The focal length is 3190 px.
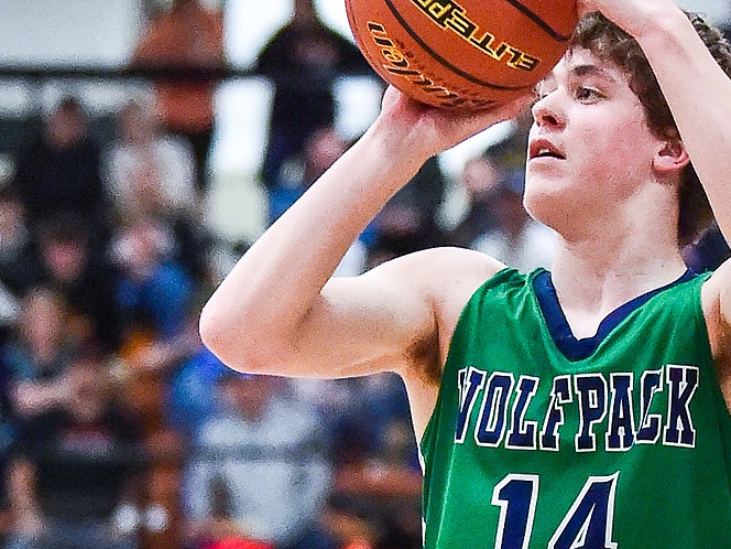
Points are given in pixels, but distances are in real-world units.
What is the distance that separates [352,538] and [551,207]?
25.3 ft

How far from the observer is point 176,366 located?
43.8ft

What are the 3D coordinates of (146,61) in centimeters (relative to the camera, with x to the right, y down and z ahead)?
(-112, -109, 1631)

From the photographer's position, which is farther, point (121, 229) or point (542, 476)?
point (121, 229)

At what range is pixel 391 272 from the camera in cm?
480

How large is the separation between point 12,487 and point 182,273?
1870 millimetres

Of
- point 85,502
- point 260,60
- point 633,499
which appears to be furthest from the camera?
point 260,60

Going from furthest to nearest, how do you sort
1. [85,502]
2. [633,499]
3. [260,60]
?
[260,60]
[85,502]
[633,499]

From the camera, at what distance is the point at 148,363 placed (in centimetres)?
1353

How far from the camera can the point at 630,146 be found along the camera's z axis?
457cm

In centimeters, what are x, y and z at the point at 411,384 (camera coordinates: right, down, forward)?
(7, 17, 494)

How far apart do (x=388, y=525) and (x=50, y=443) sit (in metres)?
1.37

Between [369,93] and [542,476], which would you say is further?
[369,93]

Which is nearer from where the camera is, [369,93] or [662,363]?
[662,363]

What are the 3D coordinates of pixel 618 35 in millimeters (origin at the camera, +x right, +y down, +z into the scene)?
(367, -346, 4633)

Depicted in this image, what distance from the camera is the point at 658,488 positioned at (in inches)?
169

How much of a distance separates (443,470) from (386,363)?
0.94ft

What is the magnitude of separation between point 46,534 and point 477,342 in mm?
7492

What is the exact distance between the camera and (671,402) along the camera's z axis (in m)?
4.36

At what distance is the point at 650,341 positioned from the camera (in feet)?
14.6

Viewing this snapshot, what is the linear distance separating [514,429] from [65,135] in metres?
9.31

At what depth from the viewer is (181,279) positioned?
45.0 feet

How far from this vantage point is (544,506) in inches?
171
